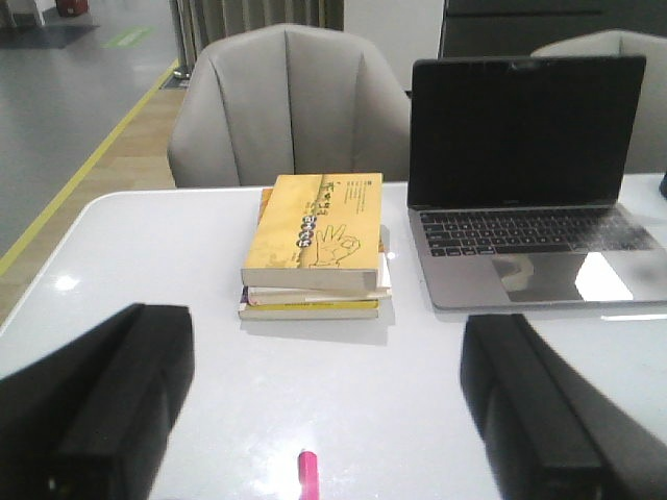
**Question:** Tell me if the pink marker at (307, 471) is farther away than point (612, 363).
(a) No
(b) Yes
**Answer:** a

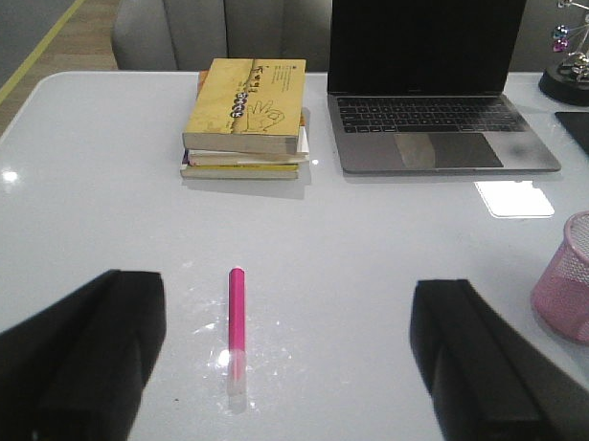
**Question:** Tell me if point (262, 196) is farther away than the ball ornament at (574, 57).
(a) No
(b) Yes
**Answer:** a

